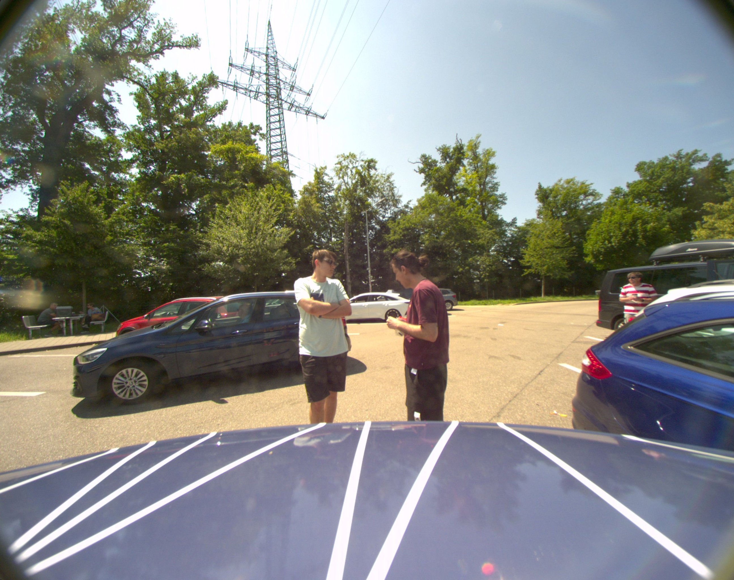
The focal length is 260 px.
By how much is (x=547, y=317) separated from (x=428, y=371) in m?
14.6

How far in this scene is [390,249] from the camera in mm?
26380

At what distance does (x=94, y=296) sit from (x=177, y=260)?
18.7ft

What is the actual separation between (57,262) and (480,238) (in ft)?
101

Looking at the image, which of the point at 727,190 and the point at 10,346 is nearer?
the point at 10,346

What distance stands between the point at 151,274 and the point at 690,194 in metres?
78.1

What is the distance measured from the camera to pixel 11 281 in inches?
640

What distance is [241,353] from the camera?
4.18 metres

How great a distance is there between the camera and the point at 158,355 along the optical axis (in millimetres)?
3733

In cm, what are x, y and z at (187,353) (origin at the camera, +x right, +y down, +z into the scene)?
(-271, 91, 387)

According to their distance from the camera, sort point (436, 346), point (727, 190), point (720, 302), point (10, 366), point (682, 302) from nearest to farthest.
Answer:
point (436, 346) < point (720, 302) < point (682, 302) < point (10, 366) < point (727, 190)

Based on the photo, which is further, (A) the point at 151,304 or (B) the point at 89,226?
(A) the point at 151,304

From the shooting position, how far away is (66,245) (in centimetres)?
1102

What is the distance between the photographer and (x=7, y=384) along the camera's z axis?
5.20 meters

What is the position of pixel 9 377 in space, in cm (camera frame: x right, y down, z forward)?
(-789, 186, 566)

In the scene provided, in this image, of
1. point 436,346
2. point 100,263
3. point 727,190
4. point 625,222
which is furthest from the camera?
point 625,222

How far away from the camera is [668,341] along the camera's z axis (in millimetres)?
1487

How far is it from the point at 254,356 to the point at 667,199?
70.6m

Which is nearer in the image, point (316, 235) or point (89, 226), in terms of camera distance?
point (89, 226)

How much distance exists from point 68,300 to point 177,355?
20889 mm

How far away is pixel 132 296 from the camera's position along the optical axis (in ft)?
62.6

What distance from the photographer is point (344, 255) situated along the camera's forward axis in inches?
1006

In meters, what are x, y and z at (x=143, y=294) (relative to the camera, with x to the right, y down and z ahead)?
(-16.37, 0.14, 18.74)
